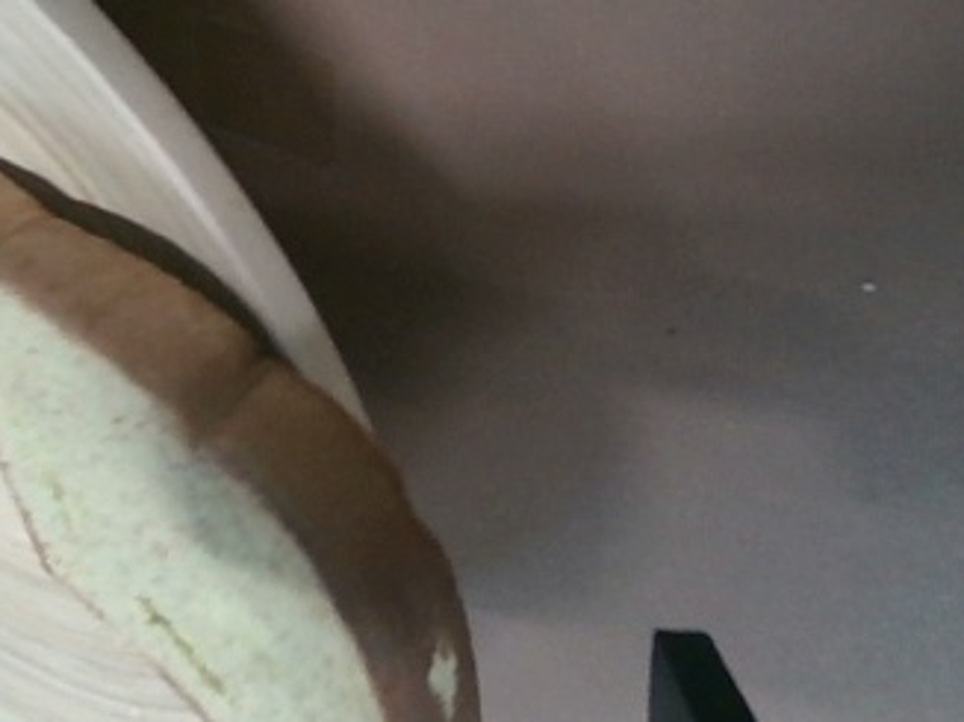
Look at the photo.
Q1. How far vertically does the bread sit from the gripper's forward line, in the gripper's own frame? Report lengths in cm.
A1. 1.5cm up

